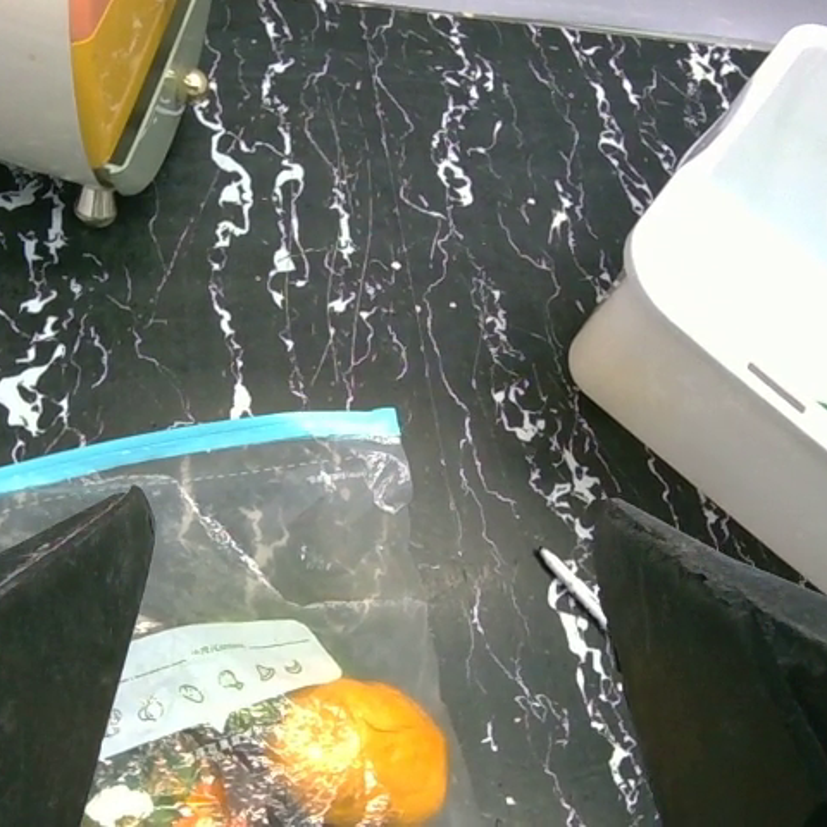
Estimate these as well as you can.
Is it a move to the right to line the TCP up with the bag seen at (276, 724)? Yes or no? No.
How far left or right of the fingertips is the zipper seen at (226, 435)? Left 2.8 in.
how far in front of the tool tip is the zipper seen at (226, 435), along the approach 5.6 in.
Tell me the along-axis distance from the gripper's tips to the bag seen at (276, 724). 0.7 in.
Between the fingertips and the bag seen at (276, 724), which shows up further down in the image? The bag seen at (276, 724).
